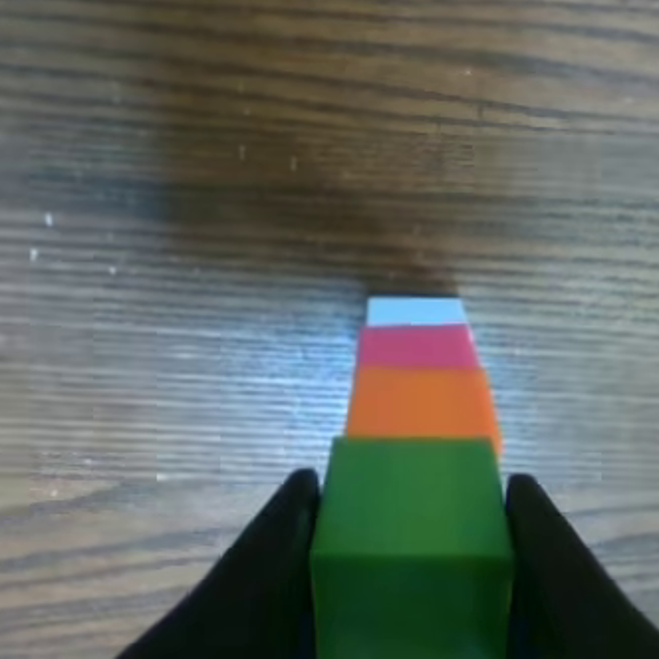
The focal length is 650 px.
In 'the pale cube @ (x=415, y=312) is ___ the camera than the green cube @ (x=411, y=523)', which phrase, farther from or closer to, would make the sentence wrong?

Closer to

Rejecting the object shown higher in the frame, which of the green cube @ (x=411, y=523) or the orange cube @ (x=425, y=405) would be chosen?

The green cube

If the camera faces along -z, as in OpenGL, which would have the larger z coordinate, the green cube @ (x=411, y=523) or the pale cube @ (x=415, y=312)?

The green cube

